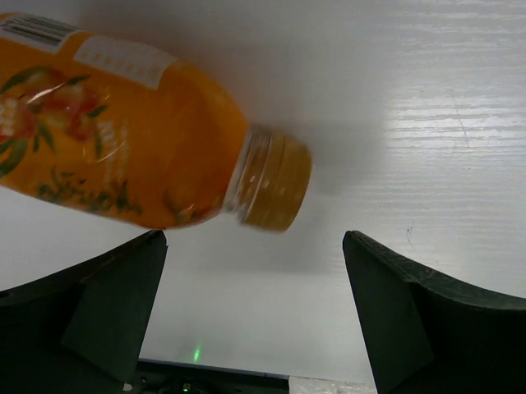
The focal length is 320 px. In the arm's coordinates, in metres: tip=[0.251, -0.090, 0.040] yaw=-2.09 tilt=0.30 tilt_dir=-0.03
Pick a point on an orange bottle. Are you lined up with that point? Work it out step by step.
Orange bottle: pixel (116, 130)
Going straight down, the gripper lands at: (262, 198)
Error right in the image ≈ -0.037 m
Error up in the image ≈ 0.061 m
Image right, in the arm's axes = (cos(yaw), sin(yaw)) = (cos(-2.09), sin(-2.09)) = (-0.496, -0.868)
Image up, in the arm's axes = (-sin(yaw), cos(yaw)) = (0.868, -0.496)
Move = error right × image right + error up × image up = -0.037 × (-0.496, -0.868) + 0.061 × (0.868, -0.496) = (0.071, 0.002) m
New position = tip + move = (0.251, -0.090) + (0.071, 0.002) = (0.322, -0.088) m
Distance to move = √(0.071² + 0.002²) = 0.071 m
Lined up (within 0.02 m)? 0.071 ≥ 0.02, so no
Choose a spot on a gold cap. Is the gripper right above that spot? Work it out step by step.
Gold cap: pixel (278, 178)
Going straight down, the gripper lands at: (262, 198)
Error right in the image ≈ 0.014 m
Error up in the image ≈ 0.042 m
Image right, in the arm's axes = (cos(yaw), sin(yaw)) = (cos(-2.09), sin(-2.09)) = (-0.496, -0.868)
Image up, in the arm's axes = (-sin(yaw), cos(yaw)) = (0.868, -0.496)
Move = error right × image right + error up × image up = 0.014 × (-0.496, -0.868) + 0.042 × (0.868, -0.496) = (0.030, -0.033) m
New position = tip + move = (0.251, -0.090) + (0.030, -0.033) = (0.281, -0.123) m
Distance to move = √(0.030² + (-0.033)²) = 0.045 m
Lined up (within 0.02 m)? 0.045 ≥ 0.02, so no
